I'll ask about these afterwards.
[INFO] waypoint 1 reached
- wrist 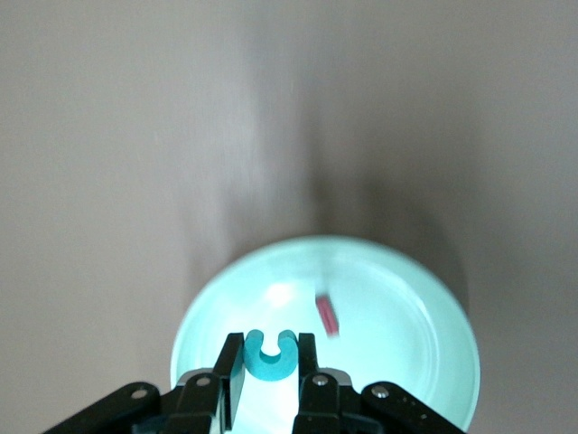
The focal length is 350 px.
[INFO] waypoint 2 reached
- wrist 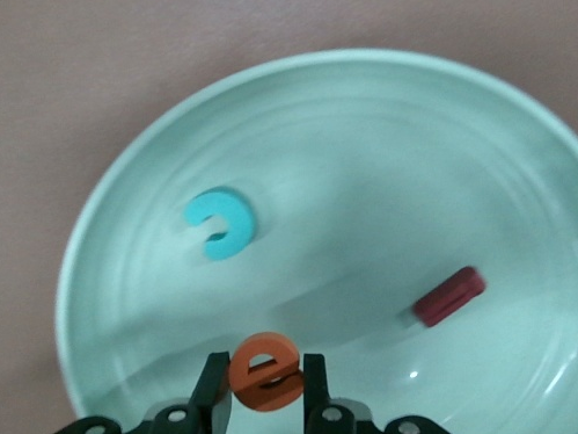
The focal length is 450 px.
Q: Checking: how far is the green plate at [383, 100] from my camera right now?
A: 14.0 cm
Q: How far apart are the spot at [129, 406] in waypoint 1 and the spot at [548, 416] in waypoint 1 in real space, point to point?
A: 28.1 cm
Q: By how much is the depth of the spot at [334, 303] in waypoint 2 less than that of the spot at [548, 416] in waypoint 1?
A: 7.4 cm
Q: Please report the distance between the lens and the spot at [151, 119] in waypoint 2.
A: 15.4 cm
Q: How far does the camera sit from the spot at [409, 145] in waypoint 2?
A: 15.0 cm
